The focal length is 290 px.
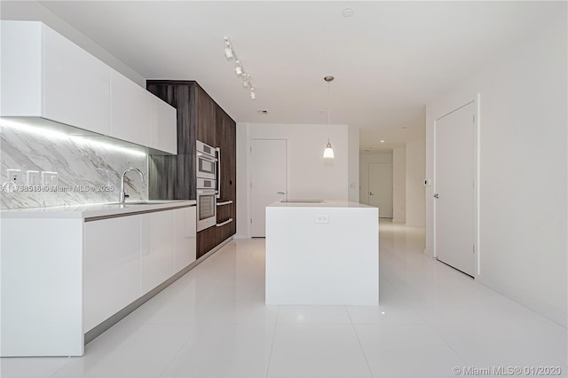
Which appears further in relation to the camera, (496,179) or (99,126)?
(496,179)

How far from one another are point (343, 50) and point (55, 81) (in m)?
2.27

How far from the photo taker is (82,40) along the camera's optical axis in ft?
8.14

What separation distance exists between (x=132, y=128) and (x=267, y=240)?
159cm

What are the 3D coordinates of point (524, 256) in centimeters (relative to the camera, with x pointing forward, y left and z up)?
(247, -205, -58)

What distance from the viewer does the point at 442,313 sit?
228cm

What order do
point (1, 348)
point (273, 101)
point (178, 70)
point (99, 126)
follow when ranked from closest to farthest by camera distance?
point (1, 348) < point (99, 126) < point (178, 70) < point (273, 101)

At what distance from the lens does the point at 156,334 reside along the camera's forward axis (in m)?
1.95

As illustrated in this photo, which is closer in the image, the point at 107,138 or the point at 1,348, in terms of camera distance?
the point at 1,348

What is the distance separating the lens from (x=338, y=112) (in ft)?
16.3

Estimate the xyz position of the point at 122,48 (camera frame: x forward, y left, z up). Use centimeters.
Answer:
(272, 151, 131)

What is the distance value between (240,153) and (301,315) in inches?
161

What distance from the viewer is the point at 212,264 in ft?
12.5

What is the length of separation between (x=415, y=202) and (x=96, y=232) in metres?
7.91

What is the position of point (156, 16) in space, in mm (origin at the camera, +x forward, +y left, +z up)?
(2207, 965, 1308)

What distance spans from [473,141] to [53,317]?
398 centimetres

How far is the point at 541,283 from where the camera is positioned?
2.29 meters

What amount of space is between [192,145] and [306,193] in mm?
2964

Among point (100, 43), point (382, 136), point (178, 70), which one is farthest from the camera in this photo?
point (382, 136)

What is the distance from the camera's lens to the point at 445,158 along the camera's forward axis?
3.88 metres

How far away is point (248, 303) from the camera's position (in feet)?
8.17

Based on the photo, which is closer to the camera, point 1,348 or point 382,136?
point 1,348

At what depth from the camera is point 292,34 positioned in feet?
8.02
